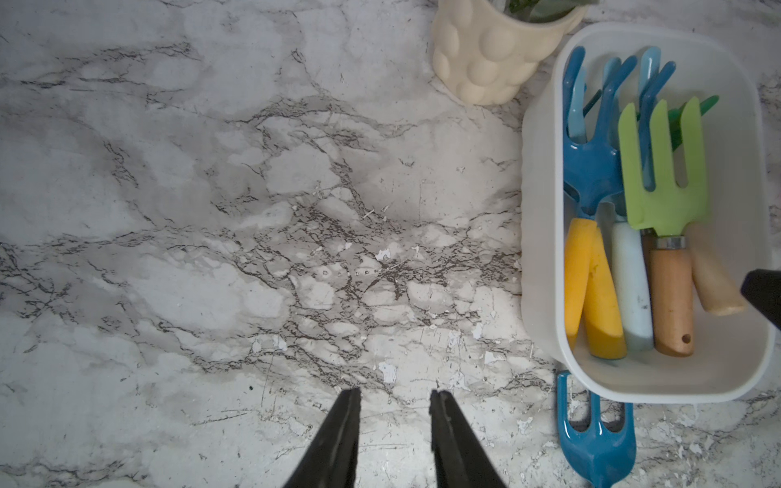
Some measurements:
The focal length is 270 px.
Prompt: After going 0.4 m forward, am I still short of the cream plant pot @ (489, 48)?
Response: no

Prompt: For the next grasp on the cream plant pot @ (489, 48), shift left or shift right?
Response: right

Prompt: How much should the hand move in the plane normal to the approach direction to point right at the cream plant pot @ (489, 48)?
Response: right: 0.064 m, up: 0.118 m

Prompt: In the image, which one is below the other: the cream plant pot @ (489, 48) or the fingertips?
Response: the fingertips

